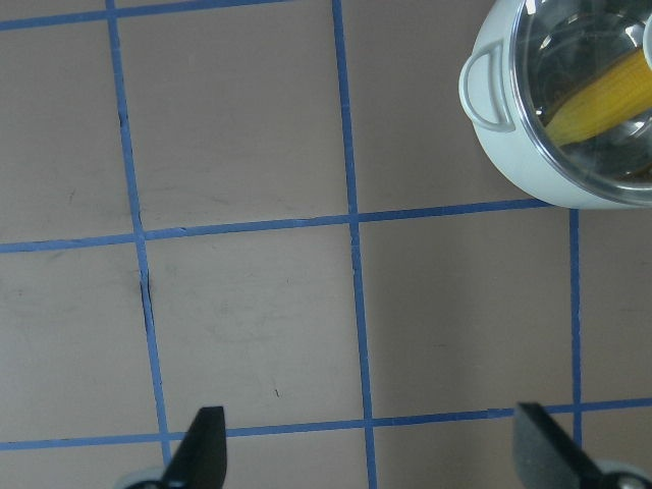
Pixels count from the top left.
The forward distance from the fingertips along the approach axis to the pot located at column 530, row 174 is 27.6 cm.
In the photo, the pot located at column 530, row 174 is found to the right of the gripper.
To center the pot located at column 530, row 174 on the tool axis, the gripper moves 17.0 cm to the right and 9.4 cm up.
